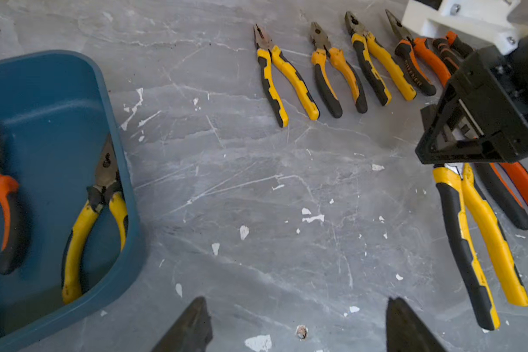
Operator question: is the blue storage box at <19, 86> to the gripper's left in this view? Format: JSON
Answer:
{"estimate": true}
Operator question: is the yellow-handled pliers at <106, 191> to the gripper's left in this view? Format: JSON
Answer:
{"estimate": true}
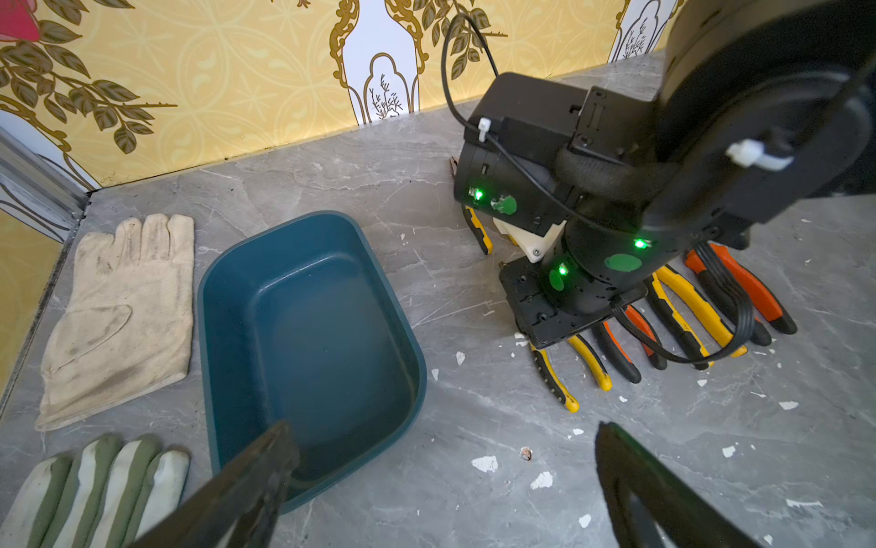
Operator question: is the cream glove to the gripper's left in this view? Format: JSON
Answer:
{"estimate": true}
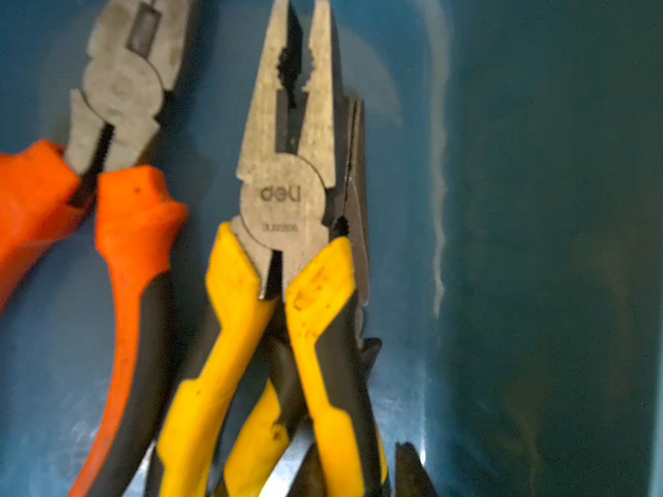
Operator question: is the orange-and-black pliers at <37, 187> to the gripper's left in this view? Format: JSON
Answer:
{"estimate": true}
